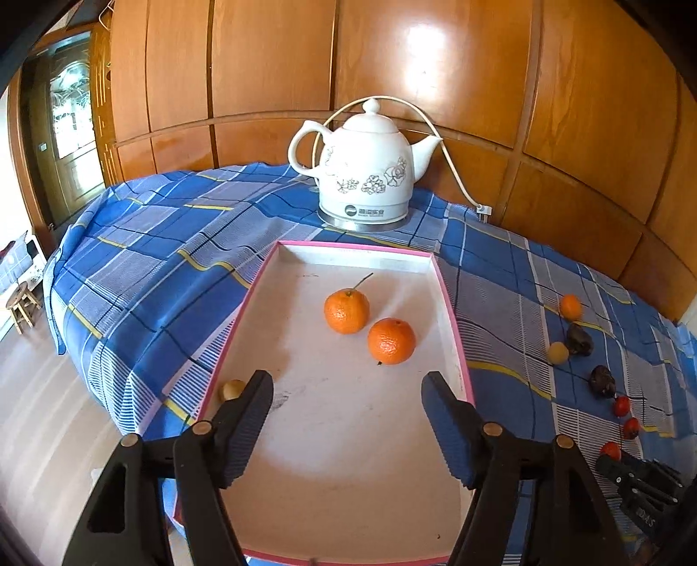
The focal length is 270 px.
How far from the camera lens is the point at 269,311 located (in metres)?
0.259

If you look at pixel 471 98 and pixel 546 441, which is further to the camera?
pixel 471 98

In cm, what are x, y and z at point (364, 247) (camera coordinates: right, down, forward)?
(2.1, -6.5, 30.6)

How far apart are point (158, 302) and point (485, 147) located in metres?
0.590

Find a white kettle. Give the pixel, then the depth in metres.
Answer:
(364, 172), 0.330 metres

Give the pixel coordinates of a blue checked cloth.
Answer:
[166,261]

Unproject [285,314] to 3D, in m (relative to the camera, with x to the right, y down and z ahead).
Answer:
(-0.060, 0.010, 0.259)

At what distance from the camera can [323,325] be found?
251mm

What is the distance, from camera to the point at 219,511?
0.135 ft

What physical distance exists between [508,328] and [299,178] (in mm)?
511

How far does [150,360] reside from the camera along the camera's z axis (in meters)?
0.184

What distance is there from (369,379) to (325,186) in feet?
0.950

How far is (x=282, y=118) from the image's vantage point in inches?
20.06

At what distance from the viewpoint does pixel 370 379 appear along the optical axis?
0.212 metres

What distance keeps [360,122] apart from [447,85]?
0.223 meters

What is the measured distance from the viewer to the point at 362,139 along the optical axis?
1.035 ft

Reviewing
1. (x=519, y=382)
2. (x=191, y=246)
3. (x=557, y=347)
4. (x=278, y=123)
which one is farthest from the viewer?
(x=278, y=123)

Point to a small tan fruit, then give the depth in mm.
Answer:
(232, 390), 172 mm

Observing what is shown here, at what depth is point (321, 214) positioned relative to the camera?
1.371ft

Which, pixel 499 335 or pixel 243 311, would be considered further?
pixel 499 335

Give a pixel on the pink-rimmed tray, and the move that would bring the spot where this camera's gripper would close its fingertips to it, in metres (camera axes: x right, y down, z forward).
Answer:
[449, 322], offset (0.093, -0.018, 0.097)
